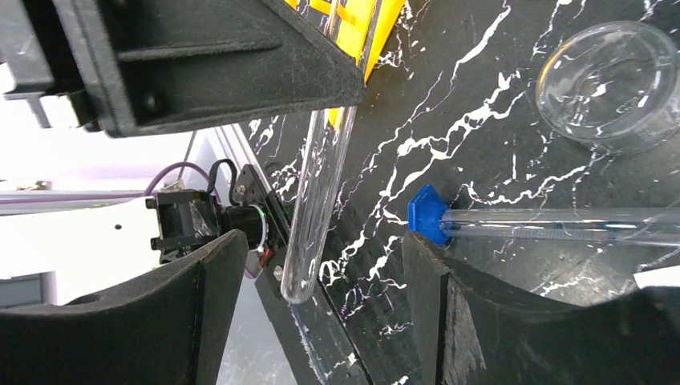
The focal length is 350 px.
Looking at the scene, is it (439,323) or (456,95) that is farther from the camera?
(456,95)

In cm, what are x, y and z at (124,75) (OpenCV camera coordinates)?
(-6.3, -3.5, 10.0)

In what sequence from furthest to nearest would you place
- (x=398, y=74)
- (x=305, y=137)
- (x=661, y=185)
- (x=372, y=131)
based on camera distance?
(x=305, y=137), (x=372, y=131), (x=398, y=74), (x=661, y=185)

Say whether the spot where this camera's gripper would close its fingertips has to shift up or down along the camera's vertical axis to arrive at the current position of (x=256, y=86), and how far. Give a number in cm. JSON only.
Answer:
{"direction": "up", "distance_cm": 5.6}

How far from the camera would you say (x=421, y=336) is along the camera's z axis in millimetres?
115

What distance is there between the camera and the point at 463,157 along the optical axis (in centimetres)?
27.5

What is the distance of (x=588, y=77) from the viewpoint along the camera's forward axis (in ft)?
0.681

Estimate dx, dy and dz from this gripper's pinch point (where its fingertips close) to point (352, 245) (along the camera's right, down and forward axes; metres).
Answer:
(0.020, 0.034, 0.217)

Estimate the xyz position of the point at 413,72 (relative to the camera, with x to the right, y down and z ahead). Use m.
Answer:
(0.065, -0.110, 0.309)

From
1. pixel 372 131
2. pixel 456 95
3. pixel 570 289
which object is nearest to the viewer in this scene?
pixel 570 289

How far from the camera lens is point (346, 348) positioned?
0.375 meters

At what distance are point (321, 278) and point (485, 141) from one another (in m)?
0.237

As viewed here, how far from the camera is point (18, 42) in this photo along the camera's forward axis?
90mm

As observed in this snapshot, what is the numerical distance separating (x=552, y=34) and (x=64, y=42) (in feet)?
0.860

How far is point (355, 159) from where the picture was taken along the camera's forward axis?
36.2cm

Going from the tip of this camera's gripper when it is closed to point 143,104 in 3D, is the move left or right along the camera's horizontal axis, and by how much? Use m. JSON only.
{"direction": "left", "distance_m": 0.053}

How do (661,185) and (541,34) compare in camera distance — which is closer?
(661,185)

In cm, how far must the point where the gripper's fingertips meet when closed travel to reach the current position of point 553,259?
16.9

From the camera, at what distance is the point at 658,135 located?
189 mm

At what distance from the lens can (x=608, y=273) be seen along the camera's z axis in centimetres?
20.6

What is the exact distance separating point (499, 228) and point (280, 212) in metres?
0.295

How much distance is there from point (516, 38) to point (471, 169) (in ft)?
0.321

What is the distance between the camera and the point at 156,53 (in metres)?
0.103

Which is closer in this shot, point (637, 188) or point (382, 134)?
point (637, 188)

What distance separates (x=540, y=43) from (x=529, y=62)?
0.50 inches

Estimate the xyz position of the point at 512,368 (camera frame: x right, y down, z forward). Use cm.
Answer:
(3.0, 3.0, 6.0)

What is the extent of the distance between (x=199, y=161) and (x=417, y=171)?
511 millimetres
